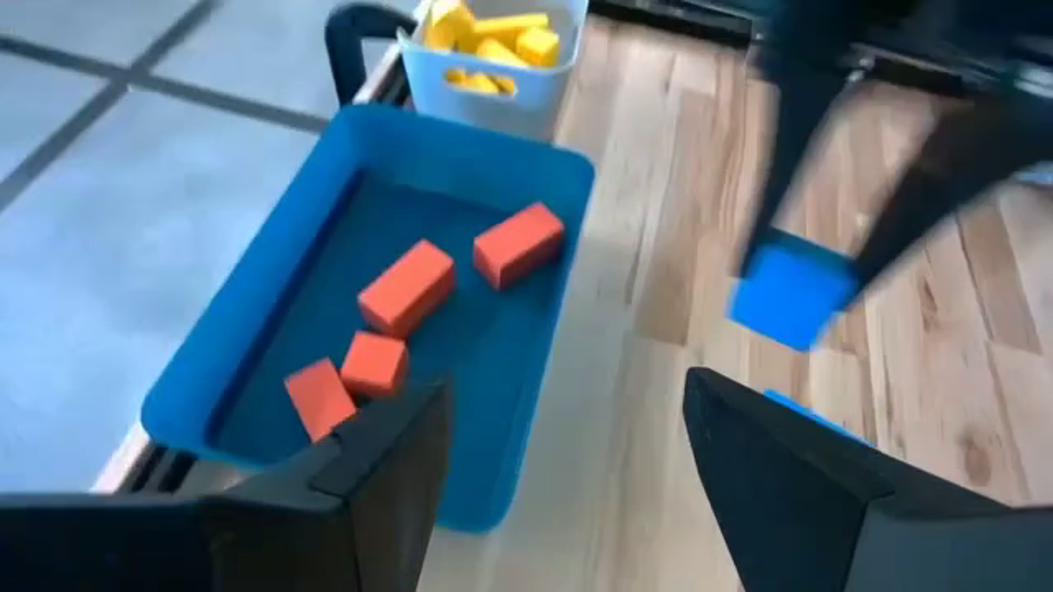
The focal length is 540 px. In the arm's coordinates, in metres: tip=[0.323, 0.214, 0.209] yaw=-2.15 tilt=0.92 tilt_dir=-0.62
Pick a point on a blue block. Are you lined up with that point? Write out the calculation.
Blue block: pixel (798, 286)
Going straight down, the gripper lands at: (527, 552)
Gap right in the picture ≈ 0.093 m
Gap up in the picture ≈ 0.069 m
Picture right, in the arm's axes = (cos(yaw), sin(yaw)) = (cos(-2.15), sin(-2.15)) = (-0.547, -0.837)
Picture up, in the arm's axes = (-sin(yaw), cos(yaw)) = (0.837, -0.547)
Move = gap right × picture right + gap up × picture up = 0.093 × (-0.547, -0.837) + 0.069 × (0.837, -0.547) = (0.007, -0.116) m
Goal = tip + move = (0.323, 0.214) + (0.007, -0.116) = (0.330, 0.098) m
Distance to move = √(0.007² + (-0.116)²) = 0.116 m
Lined up (within 0.02 m)? 0.116 ≥ 0.02, so no
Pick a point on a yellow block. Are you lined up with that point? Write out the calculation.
Yellow block: pixel (538, 41)
Going straight down, the gripper lands at: (527, 552)
Gap right in the picture ≈ 0.005 m
Gap up in the picture ≈ 0.416 m
Picture right, in the arm's axes = (cos(yaw), sin(yaw)) = (cos(-2.15), sin(-2.15)) = (-0.547, -0.837)
Picture up, in the arm's axes = (-sin(yaw), cos(yaw)) = (0.837, -0.547)
Move = gap right × picture right + gap up × picture up = 0.005 × (-0.547, -0.837) + 0.416 × (0.837, -0.547) = (0.345, -0.232) m
Goal = tip + move = (0.323, 0.214) + (0.345, -0.232) = (0.668, -0.018) m
Distance to move = √(0.345² + (-0.232)²) = 0.416 m
Lined up (within 0.02 m)? 0.416 ≥ 0.02, so no
